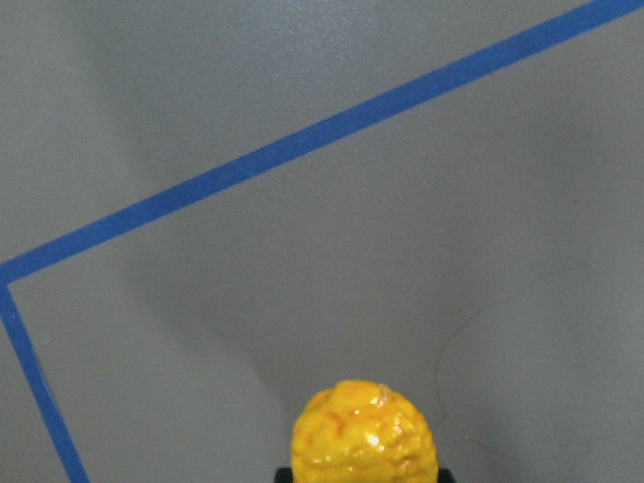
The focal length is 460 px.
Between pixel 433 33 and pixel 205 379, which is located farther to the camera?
pixel 205 379

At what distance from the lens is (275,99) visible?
0.198 metres

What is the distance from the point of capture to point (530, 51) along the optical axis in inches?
7.33

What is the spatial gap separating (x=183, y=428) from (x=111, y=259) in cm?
8.5

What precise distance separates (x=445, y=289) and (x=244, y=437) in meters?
0.113

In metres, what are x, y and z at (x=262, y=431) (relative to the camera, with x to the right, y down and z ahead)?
(-0.027, 0.087, 0.211)

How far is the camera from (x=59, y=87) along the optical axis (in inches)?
8.19

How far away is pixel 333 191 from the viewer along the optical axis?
199 millimetres

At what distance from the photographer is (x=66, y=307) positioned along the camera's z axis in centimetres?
21.6

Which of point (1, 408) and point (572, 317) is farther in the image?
point (1, 408)

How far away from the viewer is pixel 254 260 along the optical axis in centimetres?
20.5

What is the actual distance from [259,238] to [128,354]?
0.271ft

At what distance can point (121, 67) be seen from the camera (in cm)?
20.4

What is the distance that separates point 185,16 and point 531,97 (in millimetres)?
149

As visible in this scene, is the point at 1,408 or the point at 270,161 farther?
the point at 1,408

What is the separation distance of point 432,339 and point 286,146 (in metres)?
0.104

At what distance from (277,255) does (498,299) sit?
0.096 m

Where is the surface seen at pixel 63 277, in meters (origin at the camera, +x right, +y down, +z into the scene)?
(-0.120, 0.017, 0.215)

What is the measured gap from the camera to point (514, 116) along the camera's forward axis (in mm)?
189

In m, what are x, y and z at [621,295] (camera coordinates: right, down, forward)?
(0.123, 0.023, 0.190)

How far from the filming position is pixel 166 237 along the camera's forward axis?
208mm
